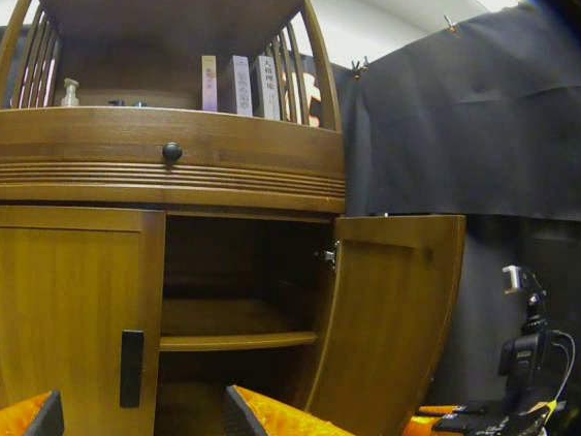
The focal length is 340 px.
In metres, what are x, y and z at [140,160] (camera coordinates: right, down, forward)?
(-0.184, -0.087, 0.383)

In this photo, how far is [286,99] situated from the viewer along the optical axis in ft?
2.357

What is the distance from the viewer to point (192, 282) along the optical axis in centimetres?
74.0

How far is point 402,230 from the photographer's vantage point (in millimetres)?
395

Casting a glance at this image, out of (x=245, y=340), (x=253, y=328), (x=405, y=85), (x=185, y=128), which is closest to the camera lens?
(x=185, y=128)

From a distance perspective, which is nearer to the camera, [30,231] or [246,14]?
[30,231]

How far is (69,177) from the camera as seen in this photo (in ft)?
1.111

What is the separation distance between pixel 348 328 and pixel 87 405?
414 millimetres

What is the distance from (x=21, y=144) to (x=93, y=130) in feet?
0.331

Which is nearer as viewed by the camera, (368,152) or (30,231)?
(30,231)

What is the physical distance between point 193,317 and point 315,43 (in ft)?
2.059

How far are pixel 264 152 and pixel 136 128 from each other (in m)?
0.179

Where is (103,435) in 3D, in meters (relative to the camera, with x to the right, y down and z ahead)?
(-0.259, 0.402, 0.358)

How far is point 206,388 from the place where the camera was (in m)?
0.710

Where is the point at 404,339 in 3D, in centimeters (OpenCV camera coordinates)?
(15.0, 15.2, 36.2)

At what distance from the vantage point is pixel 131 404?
1.162ft

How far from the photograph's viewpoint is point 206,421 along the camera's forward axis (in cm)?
56.6

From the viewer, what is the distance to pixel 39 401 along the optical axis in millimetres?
89

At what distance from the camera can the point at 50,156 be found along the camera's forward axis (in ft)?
1.077

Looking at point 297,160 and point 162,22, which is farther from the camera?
point 162,22

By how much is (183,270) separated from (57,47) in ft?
2.326

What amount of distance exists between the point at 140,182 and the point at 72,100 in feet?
1.479

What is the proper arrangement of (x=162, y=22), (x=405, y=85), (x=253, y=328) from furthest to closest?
(x=405, y=85) > (x=162, y=22) > (x=253, y=328)
